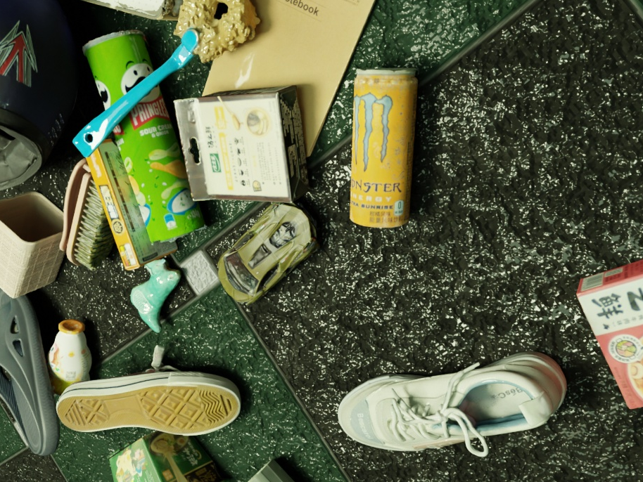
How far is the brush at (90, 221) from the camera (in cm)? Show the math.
Edges: (84, 159), (74, 264)
Real size parallel to the image plane: about 13.6 cm
Size in pixels = sqrt((84 - 74)^2 + (264 - 159)^2) = 105 px
Focal length: about 650 px
Depth = focal length * real size / size in pixels = 650 * 13.6 / 105 = 84.2 cm
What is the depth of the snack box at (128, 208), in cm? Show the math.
Edges: (99, 145), (157, 259)
Real size parallel to the image plane: about 15.4 cm
Size in pixels = sqrt((157 - 99)^2 + (259 - 145)^2) = 128 px
Depth = focal length * real size / size in pixels = 650 * 15.4 / 128 = 78.2 cm
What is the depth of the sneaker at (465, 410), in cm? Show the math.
Edges: (341, 428), (566, 390)
Real size parallel to the image plane: about 22.7 cm
Size in pixels = sqrt((566 - 341)^2 + (428 - 390)^2) = 228 px
Depth = focal length * real size / size in pixels = 650 * 22.7 / 228 = 64.7 cm
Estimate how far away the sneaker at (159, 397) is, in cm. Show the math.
Edges: (59, 397), (240, 402)
Real size parallel to the image plane: about 23.6 cm
Size in pixels = sqrt((240 - 59)^2 + (402 - 397)^2) = 181 px
Depth = focal length * real size / size in pixels = 650 * 23.6 / 181 = 84.8 cm
